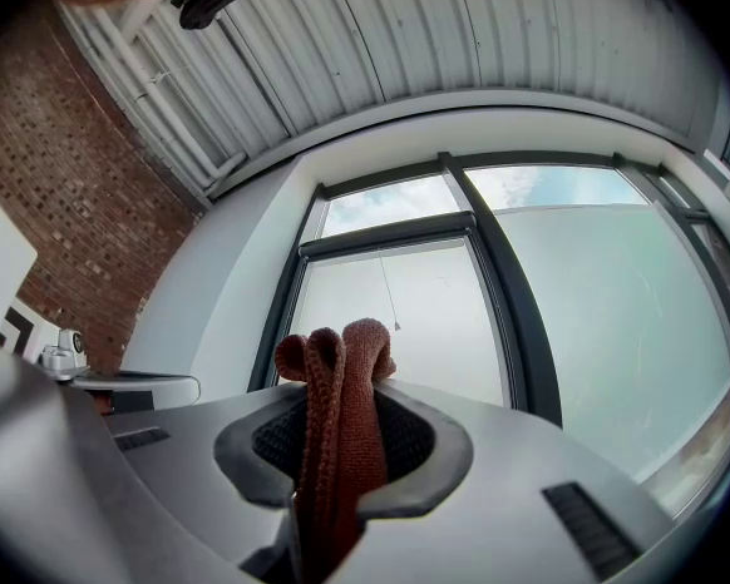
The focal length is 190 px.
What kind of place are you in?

You are indoors, in a room with large windows and an exposed brick wall.

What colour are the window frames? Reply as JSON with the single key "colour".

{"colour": "black"}

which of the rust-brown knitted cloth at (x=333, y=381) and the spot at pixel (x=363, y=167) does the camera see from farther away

spot at pixel (x=363, y=167)

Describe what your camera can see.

A reddish-brown cloth stands up in the middle of the view, by a grey piece with a dark textured inside. Behind it are large dark-framed windows with frosted-looking lower panes and blue, cloudy sky showing above. A brick wall is on the left, and a ribbed white ceiling with pipes is overhead.

